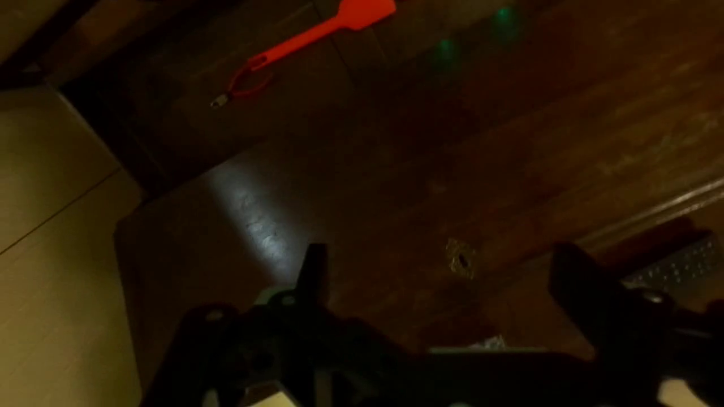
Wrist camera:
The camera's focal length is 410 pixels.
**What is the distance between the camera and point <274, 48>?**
69.7 cm

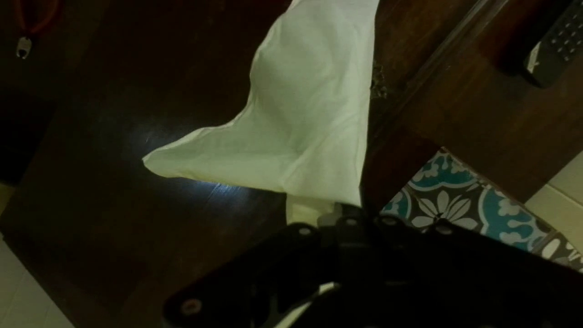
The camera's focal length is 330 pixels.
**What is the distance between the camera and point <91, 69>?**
40.9 cm

